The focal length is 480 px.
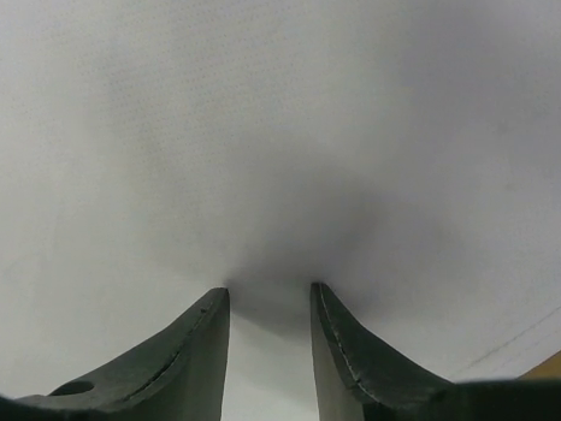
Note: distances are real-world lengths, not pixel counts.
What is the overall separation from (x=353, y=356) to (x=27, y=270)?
12.6cm

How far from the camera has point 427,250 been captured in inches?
5.31

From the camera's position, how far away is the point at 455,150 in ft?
0.388

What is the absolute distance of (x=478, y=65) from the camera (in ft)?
0.350

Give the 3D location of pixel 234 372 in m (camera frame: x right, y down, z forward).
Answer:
(-0.017, 0.061, 0.176)

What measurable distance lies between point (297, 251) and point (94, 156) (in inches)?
2.52

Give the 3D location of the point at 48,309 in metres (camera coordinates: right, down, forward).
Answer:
(-0.085, 0.036, 0.172)

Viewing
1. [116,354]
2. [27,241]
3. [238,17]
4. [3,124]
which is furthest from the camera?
[116,354]

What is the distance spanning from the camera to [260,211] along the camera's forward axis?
0.136 meters

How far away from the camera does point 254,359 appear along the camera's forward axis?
0.560ft

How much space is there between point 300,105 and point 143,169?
4.8 centimetres

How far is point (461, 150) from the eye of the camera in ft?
0.387

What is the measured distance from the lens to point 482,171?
4.72 inches

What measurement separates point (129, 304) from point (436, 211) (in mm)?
107

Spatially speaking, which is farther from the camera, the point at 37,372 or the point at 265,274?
the point at 37,372

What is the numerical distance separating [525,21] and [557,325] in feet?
0.299

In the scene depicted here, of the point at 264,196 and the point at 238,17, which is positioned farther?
the point at 264,196

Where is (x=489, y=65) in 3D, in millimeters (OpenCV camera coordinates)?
(47, -32, 107)

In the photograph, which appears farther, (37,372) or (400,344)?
(37,372)

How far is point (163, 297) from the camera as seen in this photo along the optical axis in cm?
16.0

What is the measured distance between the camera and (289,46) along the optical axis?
111mm

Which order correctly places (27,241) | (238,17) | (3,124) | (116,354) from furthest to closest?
(116,354) → (27,241) → (3,124) → (238,17)

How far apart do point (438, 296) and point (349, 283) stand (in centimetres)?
2.7
